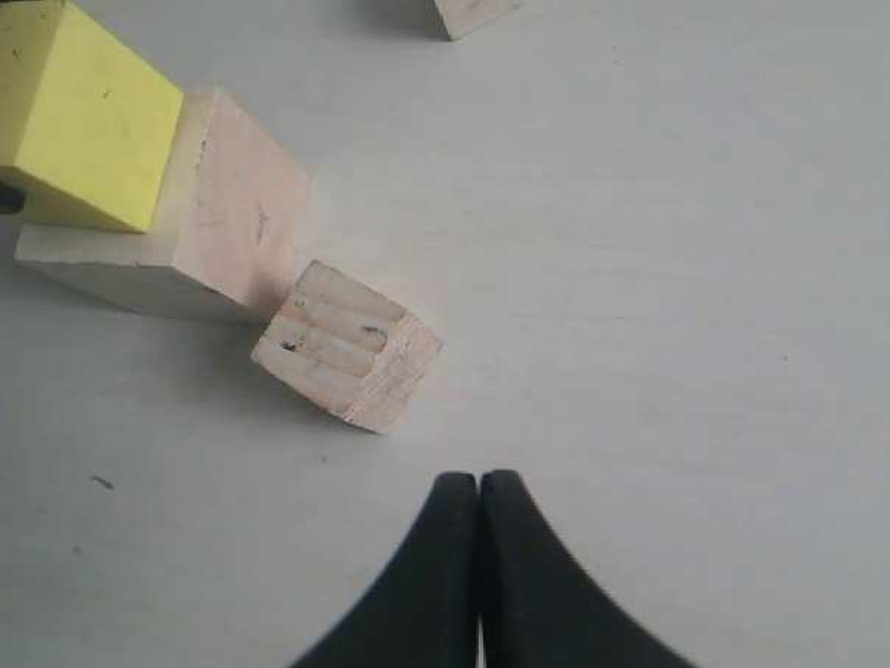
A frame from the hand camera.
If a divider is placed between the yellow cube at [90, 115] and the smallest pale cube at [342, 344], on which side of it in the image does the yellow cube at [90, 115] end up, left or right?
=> left
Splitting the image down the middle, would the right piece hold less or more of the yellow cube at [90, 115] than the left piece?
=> less
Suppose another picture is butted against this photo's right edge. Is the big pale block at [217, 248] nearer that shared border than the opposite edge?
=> no
